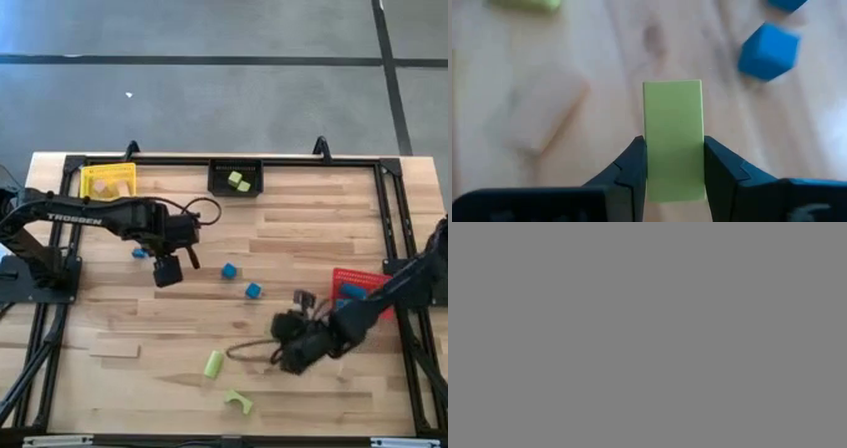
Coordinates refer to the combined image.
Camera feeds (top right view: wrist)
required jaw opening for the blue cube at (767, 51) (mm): 41
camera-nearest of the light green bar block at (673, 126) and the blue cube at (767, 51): light green bar block
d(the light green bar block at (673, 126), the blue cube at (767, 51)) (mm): 102
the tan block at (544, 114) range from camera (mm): 150
